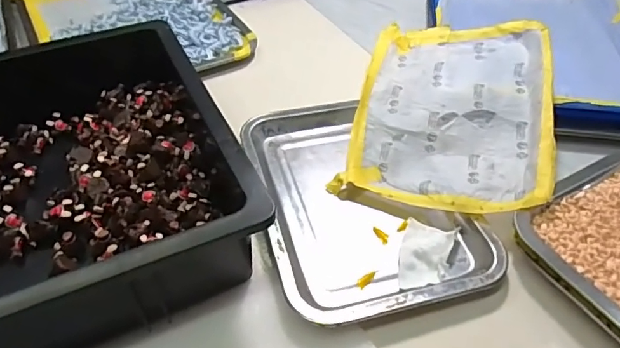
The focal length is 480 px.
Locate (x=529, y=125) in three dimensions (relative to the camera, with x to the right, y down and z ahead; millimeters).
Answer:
(215, -48, 469)

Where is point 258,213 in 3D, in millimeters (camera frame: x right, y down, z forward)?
(-35, 27, 328)

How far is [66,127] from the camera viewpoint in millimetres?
514

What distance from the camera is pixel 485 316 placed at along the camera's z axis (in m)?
0.371

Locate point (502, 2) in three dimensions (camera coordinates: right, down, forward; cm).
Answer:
(28.1, -25.0, 70.0)

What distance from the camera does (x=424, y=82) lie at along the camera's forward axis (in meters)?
0.521

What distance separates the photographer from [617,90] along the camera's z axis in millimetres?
550

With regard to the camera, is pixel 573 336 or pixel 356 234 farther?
pixel 356 234

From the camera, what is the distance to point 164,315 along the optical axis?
0.346 m

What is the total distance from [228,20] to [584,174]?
479 mm

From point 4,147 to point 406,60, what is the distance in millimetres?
434

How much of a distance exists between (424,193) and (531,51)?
21.4cm

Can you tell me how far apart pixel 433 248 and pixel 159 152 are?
25.9cm

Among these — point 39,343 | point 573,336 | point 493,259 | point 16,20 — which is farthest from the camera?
point 16,20

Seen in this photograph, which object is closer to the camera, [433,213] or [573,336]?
[573,336]

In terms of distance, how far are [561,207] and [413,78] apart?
8.00 inches

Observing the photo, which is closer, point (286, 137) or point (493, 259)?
point (493, 259)

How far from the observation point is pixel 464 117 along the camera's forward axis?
0.480 m

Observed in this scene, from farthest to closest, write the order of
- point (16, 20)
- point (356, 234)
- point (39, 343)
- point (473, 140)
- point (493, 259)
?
point (16, 20) → point (473, 140) → point (356, 234) → point (493, 259) → point (39, 343)

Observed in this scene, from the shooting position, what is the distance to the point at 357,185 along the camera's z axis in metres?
0.451

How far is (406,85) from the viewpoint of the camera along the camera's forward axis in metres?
0.523

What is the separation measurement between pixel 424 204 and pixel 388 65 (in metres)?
0.191

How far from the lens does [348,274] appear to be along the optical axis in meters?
0.394
